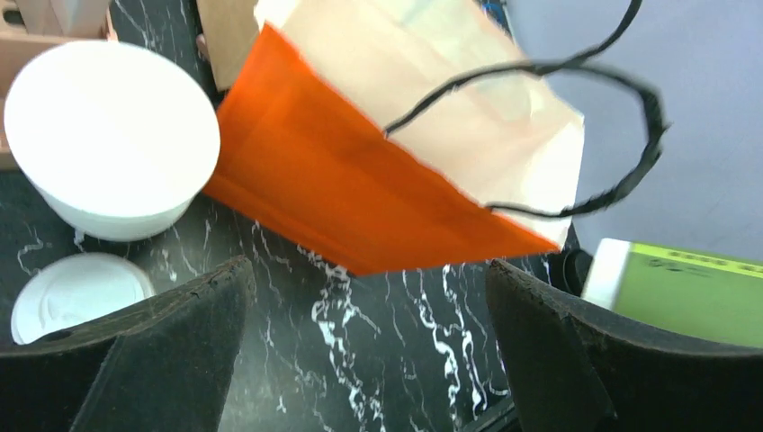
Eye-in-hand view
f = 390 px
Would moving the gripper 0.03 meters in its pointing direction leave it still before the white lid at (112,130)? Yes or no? yes
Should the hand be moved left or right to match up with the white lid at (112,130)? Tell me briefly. Left, that's it.
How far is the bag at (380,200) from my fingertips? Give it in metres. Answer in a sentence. The fingertips are 0.111 meters from the bag at (380,200).
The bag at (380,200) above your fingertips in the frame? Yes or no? Yes.
